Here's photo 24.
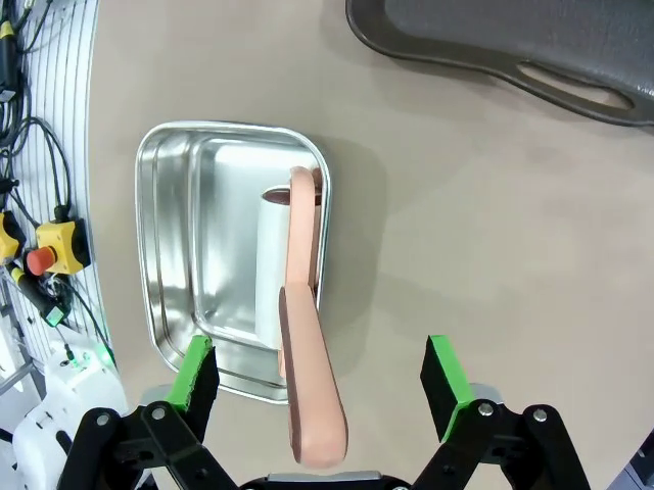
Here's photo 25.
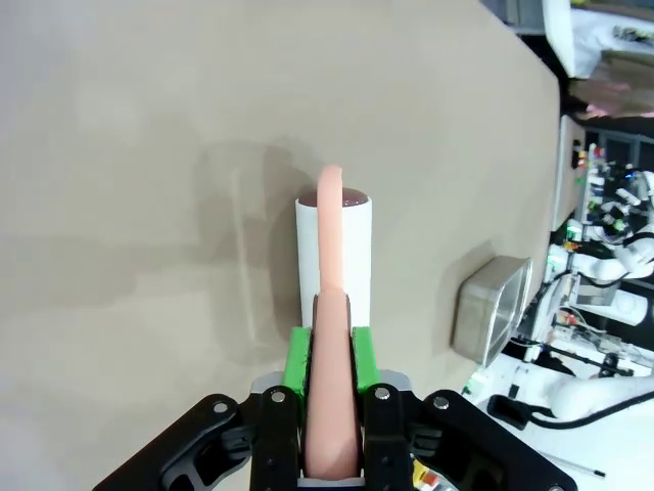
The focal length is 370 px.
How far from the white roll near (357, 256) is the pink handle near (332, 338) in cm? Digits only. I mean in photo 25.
6.9
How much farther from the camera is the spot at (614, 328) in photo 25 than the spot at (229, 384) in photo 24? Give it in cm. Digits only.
313.3
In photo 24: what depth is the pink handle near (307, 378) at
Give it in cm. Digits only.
13.1
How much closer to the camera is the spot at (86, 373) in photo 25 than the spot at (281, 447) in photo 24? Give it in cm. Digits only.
19.0
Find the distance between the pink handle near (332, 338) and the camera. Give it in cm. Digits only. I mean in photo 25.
13.3
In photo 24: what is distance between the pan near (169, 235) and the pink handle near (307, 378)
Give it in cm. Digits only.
17.8
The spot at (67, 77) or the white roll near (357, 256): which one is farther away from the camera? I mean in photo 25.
white roll near (357, 256)
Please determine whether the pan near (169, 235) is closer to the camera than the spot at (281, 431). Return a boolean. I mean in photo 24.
True
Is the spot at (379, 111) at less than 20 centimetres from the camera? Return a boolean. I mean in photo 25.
False
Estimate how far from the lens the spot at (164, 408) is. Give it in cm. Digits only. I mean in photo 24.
8.9
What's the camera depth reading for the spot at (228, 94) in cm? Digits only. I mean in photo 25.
17.6
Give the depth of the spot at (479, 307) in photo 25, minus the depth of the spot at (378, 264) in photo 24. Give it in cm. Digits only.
17.6
